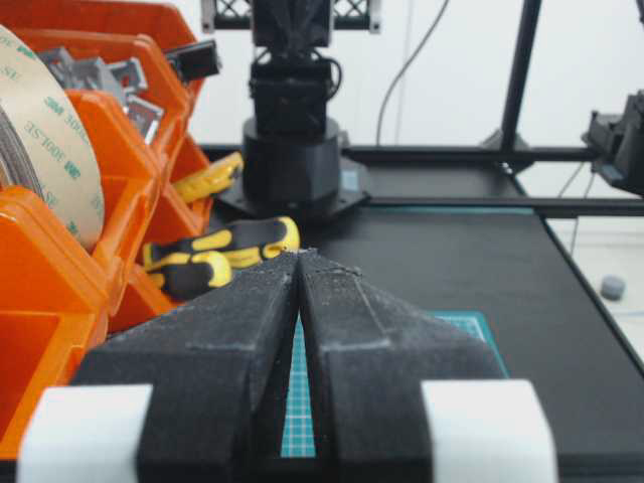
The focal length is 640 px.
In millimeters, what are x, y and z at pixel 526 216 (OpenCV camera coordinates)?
(261, -25, 772)

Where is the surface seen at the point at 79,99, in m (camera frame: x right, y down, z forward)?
(-0.149, -0.090, 0.414)

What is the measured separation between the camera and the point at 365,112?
72.49 inches

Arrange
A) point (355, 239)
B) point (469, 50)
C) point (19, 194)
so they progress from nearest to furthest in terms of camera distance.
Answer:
point (19, 194) < point (355, 239) < point (469, 50)

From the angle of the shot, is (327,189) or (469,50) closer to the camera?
(327,189)

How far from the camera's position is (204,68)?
638mm

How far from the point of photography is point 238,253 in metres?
0.518

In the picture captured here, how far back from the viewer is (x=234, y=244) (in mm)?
522

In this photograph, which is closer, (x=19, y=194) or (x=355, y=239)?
(x=19, y=194)

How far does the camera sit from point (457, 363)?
2.34 inches

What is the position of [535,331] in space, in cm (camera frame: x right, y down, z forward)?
(20.4, 8.5, 57.9)

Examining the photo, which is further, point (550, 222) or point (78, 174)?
point (550, 222)

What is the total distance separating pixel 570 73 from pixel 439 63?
389mm

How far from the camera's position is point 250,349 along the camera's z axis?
0.206 ft

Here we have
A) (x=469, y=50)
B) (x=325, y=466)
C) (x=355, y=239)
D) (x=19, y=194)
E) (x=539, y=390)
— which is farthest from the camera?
(x=469, y=50)

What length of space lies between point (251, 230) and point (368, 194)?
26.7cm

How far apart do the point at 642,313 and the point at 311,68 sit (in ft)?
4.654

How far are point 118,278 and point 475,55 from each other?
5.317 ft

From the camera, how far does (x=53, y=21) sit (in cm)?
66.7

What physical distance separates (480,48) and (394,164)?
1025 millimetres

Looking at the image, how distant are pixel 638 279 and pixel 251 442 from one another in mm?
2033

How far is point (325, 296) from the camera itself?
0.087 meters

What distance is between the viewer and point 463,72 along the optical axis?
5.901ft
